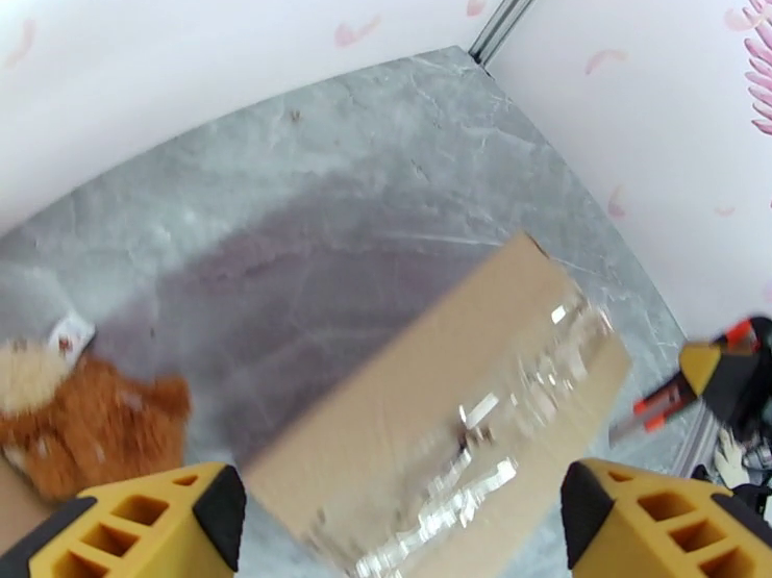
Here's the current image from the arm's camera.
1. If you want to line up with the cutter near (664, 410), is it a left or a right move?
right
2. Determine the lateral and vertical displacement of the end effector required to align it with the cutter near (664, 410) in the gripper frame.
20.8cm to the right, 15.2cm down
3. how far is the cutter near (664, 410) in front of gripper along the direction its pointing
15.1cm
